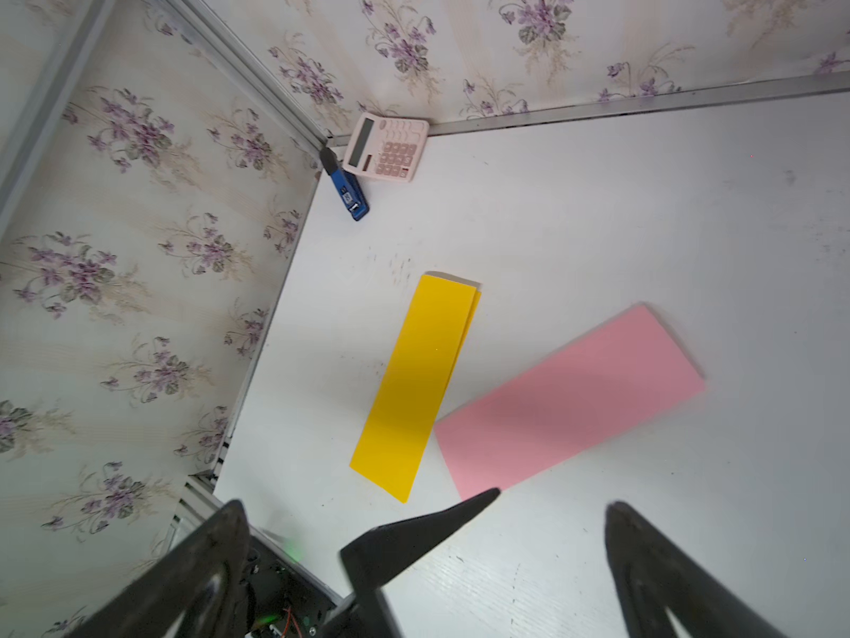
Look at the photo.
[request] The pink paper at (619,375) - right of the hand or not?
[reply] Yes
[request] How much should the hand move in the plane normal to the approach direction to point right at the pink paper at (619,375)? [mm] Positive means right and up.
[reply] 227, -153
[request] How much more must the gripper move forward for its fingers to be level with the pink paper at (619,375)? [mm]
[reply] 280
